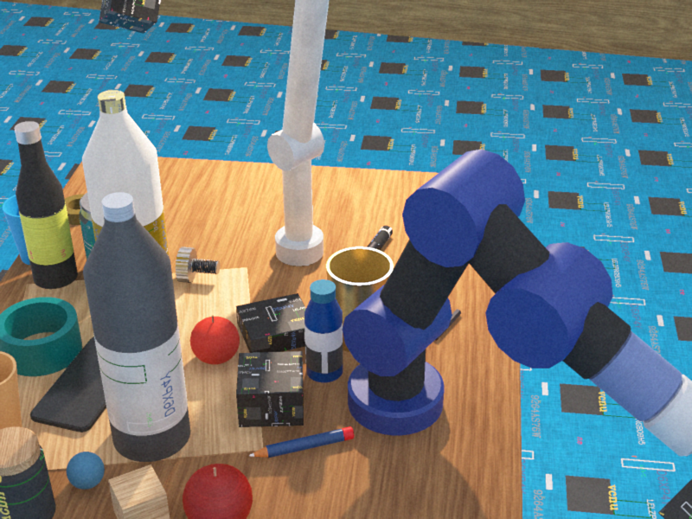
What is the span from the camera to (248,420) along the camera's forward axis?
121.6 cm

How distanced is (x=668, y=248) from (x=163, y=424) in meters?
2.013

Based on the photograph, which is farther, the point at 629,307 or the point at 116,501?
the point at 629,307

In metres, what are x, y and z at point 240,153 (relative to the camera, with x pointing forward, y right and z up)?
(3.305, -0.329, 0.329)

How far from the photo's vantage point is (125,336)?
42.42 inches

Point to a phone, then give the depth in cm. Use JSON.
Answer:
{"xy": [74, 394], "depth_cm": 125.8}

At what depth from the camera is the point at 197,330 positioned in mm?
1290

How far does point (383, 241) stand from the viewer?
152.2 cm

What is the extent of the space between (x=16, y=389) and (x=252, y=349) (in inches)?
11.33

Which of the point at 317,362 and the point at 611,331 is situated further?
the point at 317,362

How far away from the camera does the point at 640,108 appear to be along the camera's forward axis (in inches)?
139.69

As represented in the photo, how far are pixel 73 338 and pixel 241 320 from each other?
0.208 metres

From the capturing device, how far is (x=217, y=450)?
3.910ft

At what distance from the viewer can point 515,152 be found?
10.827 feet

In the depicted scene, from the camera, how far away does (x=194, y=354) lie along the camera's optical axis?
1332mm

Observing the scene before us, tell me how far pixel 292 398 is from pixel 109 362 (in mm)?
214

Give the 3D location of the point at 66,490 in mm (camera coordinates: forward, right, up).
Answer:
(1146, -301, -248)

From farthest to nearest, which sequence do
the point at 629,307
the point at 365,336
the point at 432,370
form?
the point at 629,307
the point at 432,370
the point at 365,336
